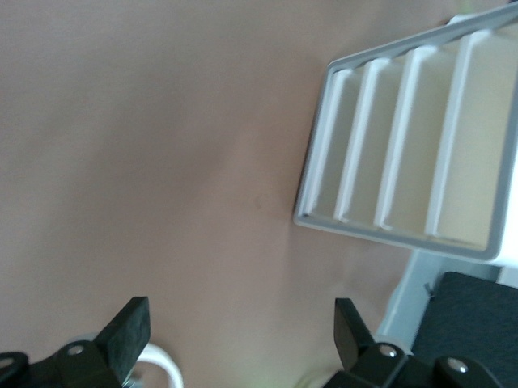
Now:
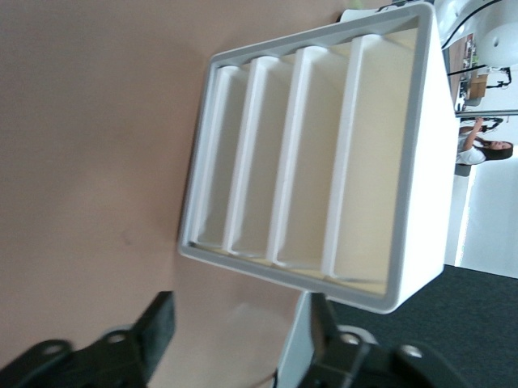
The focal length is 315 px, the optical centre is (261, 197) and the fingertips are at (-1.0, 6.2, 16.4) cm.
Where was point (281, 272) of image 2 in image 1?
[387, 233]
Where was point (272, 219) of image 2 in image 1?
[380, 190]
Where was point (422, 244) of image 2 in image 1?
out of view
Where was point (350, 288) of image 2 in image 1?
[452, 245]
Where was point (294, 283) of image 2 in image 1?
[399, 241]
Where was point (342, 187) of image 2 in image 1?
[447, 163]
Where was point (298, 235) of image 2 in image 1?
[403, 205]
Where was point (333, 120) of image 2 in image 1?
[439, 108]
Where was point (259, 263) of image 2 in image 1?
[366, 227]
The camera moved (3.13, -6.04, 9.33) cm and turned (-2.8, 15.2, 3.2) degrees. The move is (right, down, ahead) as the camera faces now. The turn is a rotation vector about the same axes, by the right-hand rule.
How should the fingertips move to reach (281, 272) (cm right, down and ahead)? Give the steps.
Match in image 1: (387, 233)
Lens distortion: small
With the camera's turn undone = (387, 233) rotated by (2.8, -15.2, -3.2) degrees = (298, 211)
Disparity in y = 211 - 272 = -61 px
Pixels from centre = 211 - 197 = 14 px
Depth = (focal length * move down - pixels from centre * move ahead) / disparity = (315 * (-6.04) - 14 * 9.33) / (-61) = (-1902.6 - 130.62) / (-61) = -2033.22 / (-61) = 33.3 cm
Right of the camera = (x - centre x) * depth / focal length = (281 - 261) * 33.3 / 315 = 2.1 cm
Down from the camera = (y - centre y) * depth / focal length = (272 - 197) * 33.3 / 315 = 7.9 cm
From the fingertips = (right, down, depth) - fingertips = (2.1, 7.9, 33.3) - (-1.0, 6.2, 16.4) = (3.1, 1.7, 16.9) cm
Between the fingers? no
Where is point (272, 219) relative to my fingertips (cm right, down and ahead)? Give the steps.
Match in image 1: (380, 190)
Lens distortion: small
With the camera's turn undone = (380, 190) rotated by (2.8, -15.2, -3.2) degrees = (291, 171)
Disparity in y = 171 - 219 = -48 px
Pixels from centre = 171 - 197 = -26 px
Depth = (focal length * move down - pixels from centre * move ahead) / disparity = (315 * (-6.04) - (-26) * 9.33) / (-48) = (-1902.6 - (-242.58)) / (-48) = -1660.02 / (-48) = 34.6 cm
Right of the camera = (x - centre x) * depth / focal length = (272 - 261) * 34.6 / 315 = 1.2 cm
Down from the camera = (y - centre y) * depth / focal length = (219 - 197) * 34.6 / 315 = 2.4 cm
From the fingertips = (right, down, depth) - fingertips = (1.2, 2.4, 34.6) - (-1.0, 6.2, 16.4) = (2.2, -3.8, 18.2) cm
Between the fingers? no
